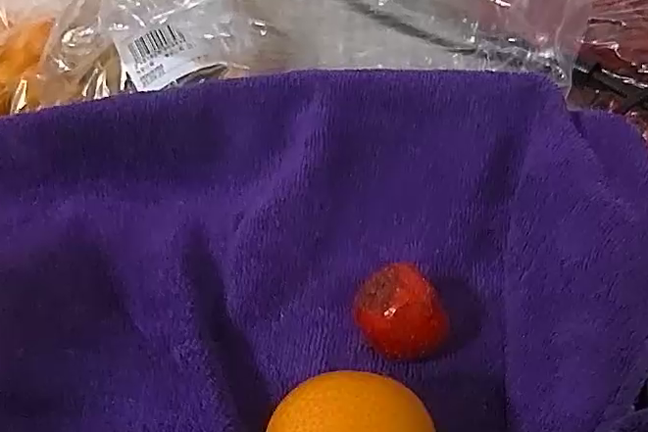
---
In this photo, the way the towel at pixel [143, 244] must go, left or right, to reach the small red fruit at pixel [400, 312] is right.
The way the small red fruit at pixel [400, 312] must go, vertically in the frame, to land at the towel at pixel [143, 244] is up.
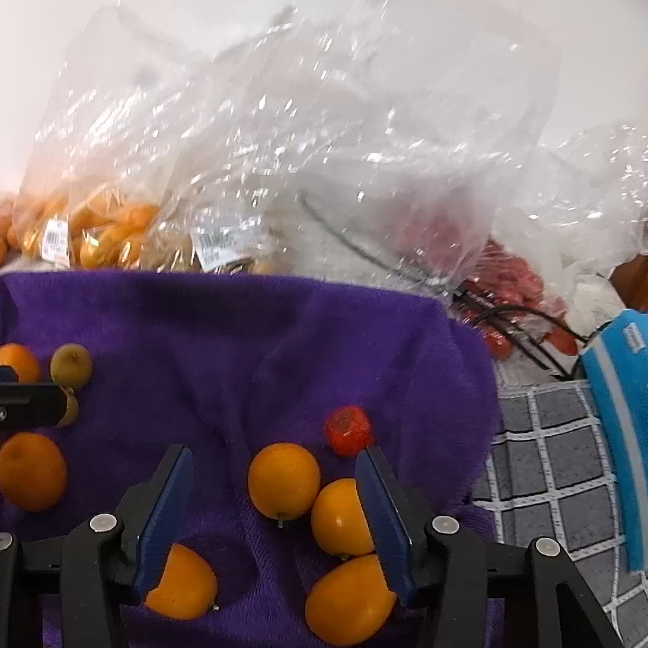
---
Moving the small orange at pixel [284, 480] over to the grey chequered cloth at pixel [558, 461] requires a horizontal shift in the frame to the right.
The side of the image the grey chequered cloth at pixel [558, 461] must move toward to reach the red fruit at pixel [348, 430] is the left.
